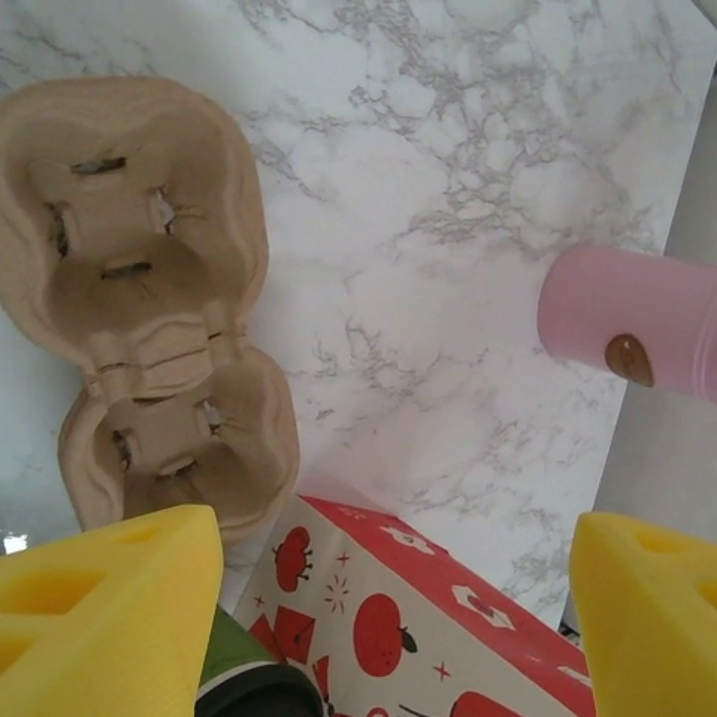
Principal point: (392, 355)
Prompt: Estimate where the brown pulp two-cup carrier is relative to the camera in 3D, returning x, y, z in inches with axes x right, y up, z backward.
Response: [-4.8, 2.8, -10.0]

